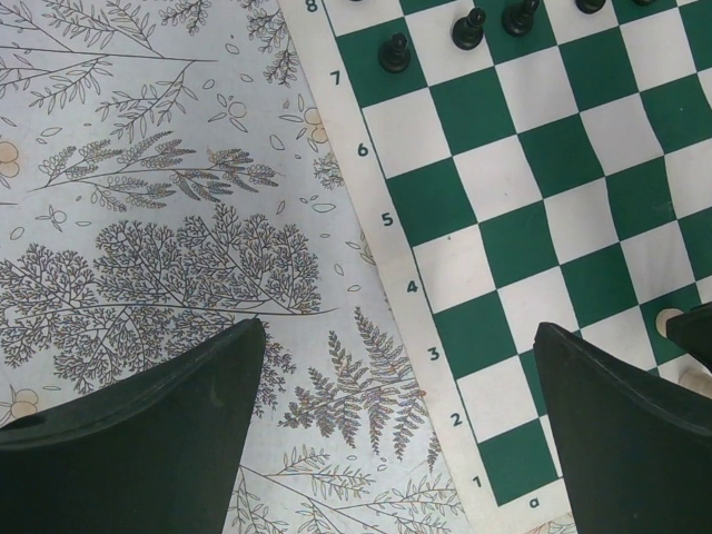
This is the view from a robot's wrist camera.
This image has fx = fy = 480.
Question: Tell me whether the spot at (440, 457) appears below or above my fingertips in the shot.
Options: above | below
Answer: below

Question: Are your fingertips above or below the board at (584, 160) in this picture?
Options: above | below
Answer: below

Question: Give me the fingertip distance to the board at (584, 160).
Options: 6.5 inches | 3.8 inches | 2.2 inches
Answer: 6.5 inches

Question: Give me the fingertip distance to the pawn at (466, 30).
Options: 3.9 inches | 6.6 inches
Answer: 6.6 inches

